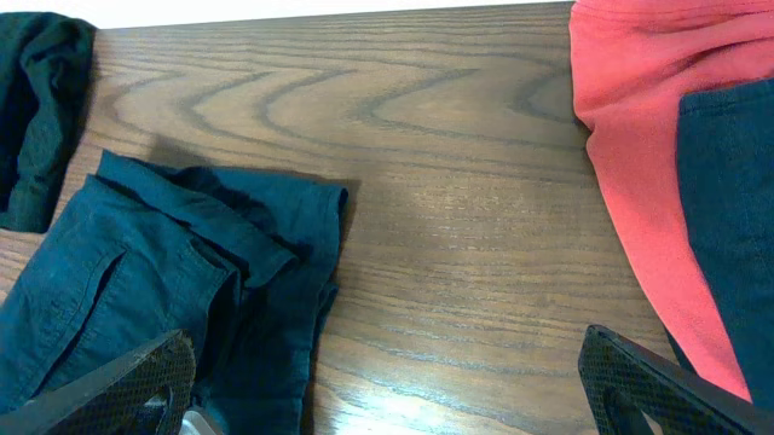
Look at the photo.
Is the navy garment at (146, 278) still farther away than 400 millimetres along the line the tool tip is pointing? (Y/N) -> N.
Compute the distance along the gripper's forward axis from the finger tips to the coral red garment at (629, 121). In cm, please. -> 20.4
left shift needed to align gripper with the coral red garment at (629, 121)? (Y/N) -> N.
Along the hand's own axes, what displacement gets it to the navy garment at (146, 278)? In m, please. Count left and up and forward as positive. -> [0.181, -0.095, 0.176]
